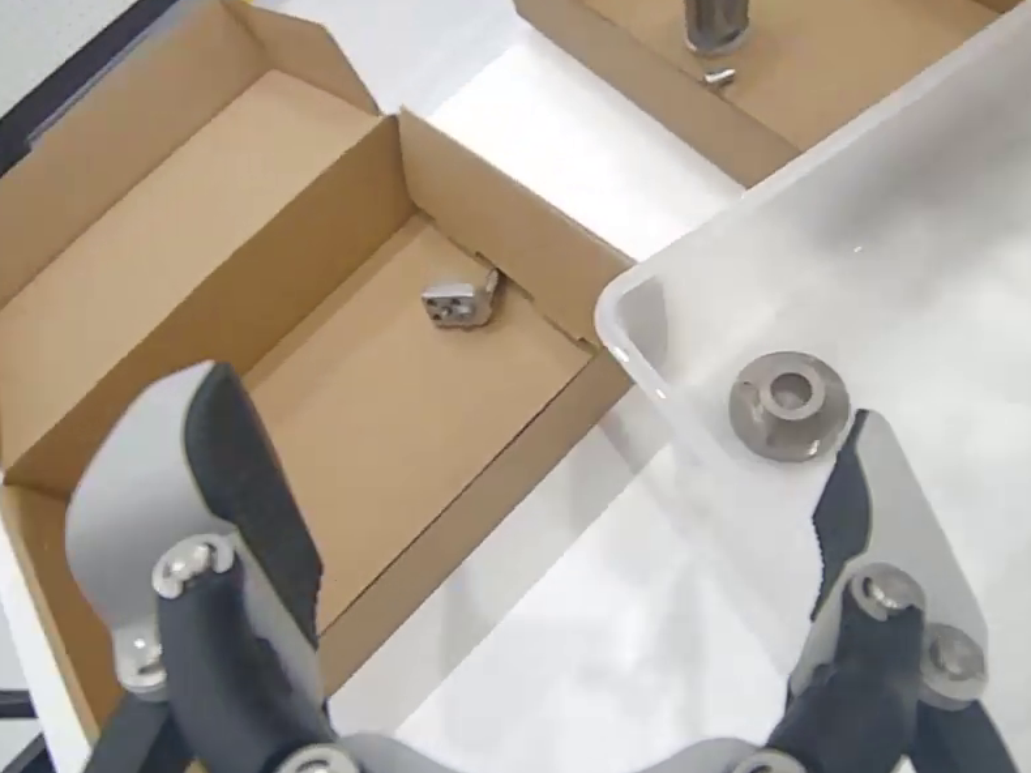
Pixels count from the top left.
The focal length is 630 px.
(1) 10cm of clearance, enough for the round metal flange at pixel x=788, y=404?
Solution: Yes
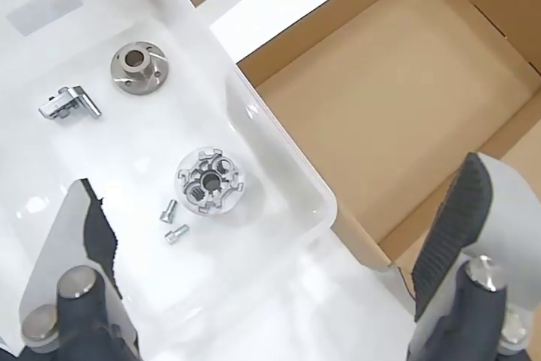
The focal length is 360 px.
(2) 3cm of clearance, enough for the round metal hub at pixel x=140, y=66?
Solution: No
